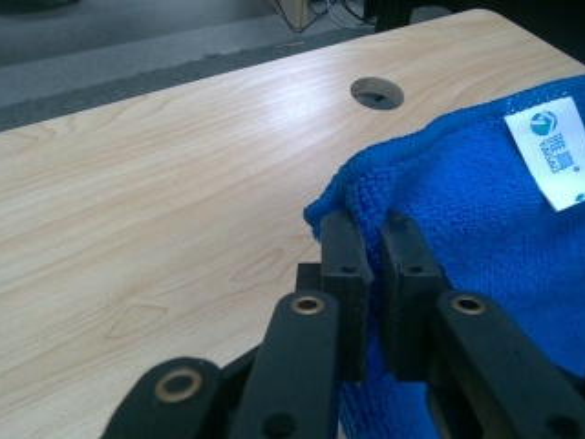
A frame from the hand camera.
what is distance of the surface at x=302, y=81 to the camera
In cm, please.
35.7 cm.
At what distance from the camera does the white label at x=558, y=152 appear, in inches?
4.8 in.
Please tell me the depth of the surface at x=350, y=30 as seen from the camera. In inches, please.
61.6 in.
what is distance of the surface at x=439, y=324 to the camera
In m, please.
0.065 m.
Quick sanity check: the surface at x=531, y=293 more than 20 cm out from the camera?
No.
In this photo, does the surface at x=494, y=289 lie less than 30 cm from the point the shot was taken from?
Yes.
